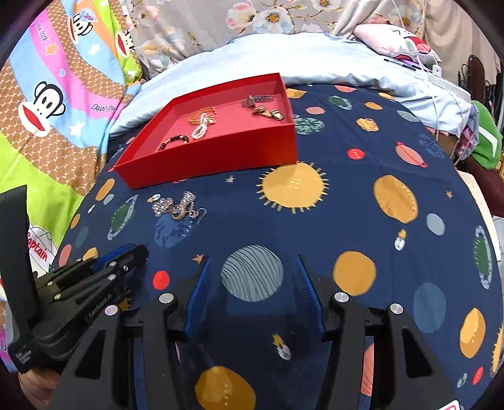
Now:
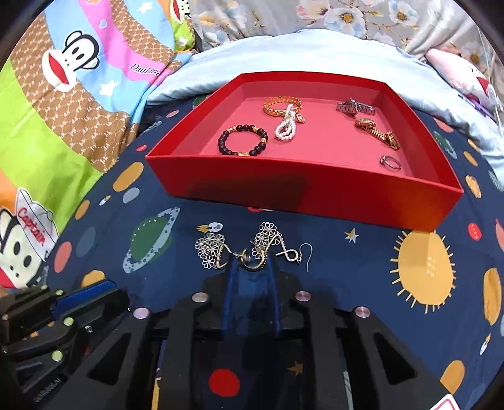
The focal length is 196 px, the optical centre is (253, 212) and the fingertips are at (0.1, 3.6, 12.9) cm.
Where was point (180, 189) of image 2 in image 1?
[135, 182]
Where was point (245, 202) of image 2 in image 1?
[171, 179]
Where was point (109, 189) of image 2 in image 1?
[93, 201]
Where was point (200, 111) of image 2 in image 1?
[145, 132]
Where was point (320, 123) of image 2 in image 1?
[227, 120]
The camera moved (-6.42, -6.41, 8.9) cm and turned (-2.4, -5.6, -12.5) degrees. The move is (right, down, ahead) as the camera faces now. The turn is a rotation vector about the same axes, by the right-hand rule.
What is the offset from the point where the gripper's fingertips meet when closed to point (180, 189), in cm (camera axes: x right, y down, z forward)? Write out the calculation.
In image 1: (135, 182)
Lens distortion: too large to triangulate
Depth ≈ 16.3 cm
Right of the camera ≈ -6.4 cm
Down from the camera ≈ -2.0 cm
From the fingertips = (right, down, depth) − fingertips = (-6.4, -2.0, 16.3) − (0.1, 3.6, 12.9) = (-6.5, -5.6, 3.4) cm
Between the fingers? no
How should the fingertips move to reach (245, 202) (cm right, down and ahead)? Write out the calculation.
In image 1: (171, 179)
Lens distortion: too large to triangulate
Depth ≈ 15.1 cm
Right of the camera = (x − centre x) × depth ÷ focal length = (245 − 253) × 15.1 ÷ 196 = -0.6 cm
Down from the camera = (y − centre y) × depth ÷ focal length = (202 − 212) × 15.1 ÷ 196 = -0.8 cm
From the fingertips = (right, down, depth) − fingertips = (-0.6, -0.8, 15.1) − (0.1, 3.6, 12.9) = (-0.7, -4.4, 2.2) cm
Between the fingers? no
